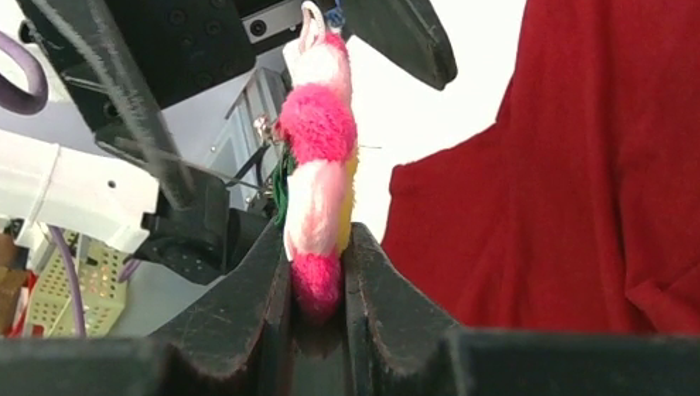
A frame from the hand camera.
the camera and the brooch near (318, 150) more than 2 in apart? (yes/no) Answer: yes
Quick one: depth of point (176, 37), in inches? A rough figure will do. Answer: 8 in
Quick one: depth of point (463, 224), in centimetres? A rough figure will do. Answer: 42 cm
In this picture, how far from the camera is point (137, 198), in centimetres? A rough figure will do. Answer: 49 cm
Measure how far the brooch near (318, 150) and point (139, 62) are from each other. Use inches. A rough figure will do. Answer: 5 in
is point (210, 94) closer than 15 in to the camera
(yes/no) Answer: no
